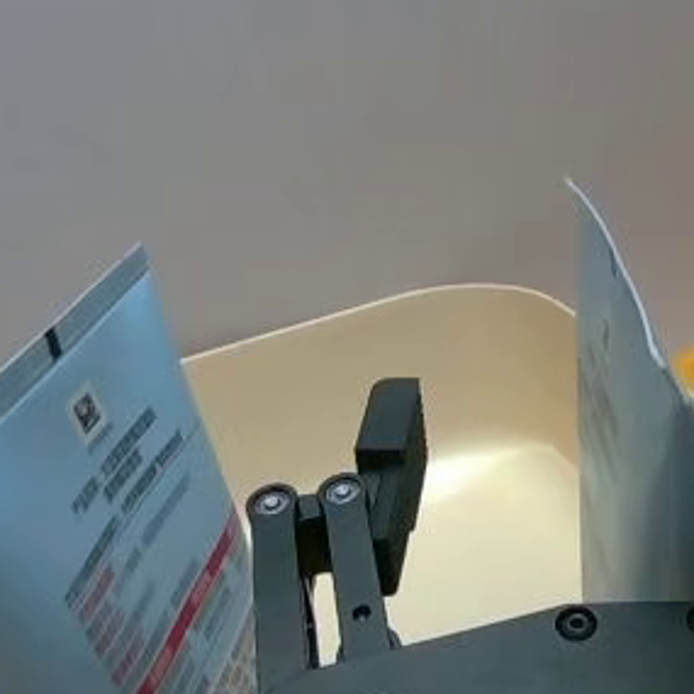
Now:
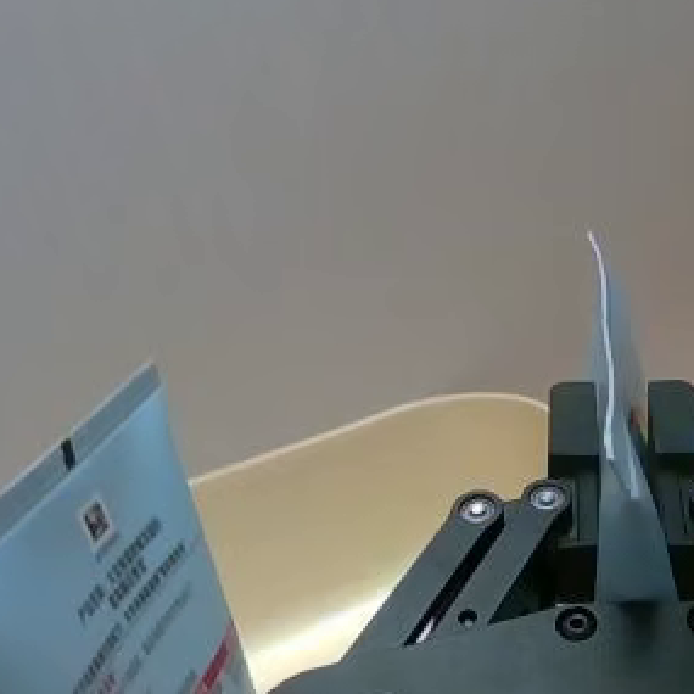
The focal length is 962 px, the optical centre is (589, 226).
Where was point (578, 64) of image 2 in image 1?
out of view
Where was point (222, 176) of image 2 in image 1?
[238, 47]
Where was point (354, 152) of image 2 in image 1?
[369, 30]
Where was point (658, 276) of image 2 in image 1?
[670, 175]
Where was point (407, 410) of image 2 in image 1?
[415, 292]
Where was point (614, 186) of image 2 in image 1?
[629, 80]
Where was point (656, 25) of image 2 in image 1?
out of view
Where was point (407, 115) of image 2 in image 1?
out of view
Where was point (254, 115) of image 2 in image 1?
out of view
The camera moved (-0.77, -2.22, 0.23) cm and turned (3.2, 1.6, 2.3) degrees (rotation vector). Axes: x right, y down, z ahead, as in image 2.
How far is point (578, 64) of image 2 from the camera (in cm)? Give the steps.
Match in image 1: out of view, so can't triangulate
Estimated depth ≈ 39.3 cm
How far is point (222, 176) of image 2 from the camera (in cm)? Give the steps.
Match in image 1: (238, 47)
Lens distortion: small
With the camera's turn undone = (238, 47) rotated by (-3.2, -1.6, -2.3) degrees = (204, 115)
Disparity in y = 115 − 176 = -61 px
Pixels from centre = 115 − 226 = -111 px
Depth = (focal length × move down − pixels from centre × move ahead) / disparity = (962 × (-2.22) − (-111) × 0.23) / (-61) = (-2135.64 − (-25.53)) / (-61) = -2110.11 / (-61) = 34.6 cm
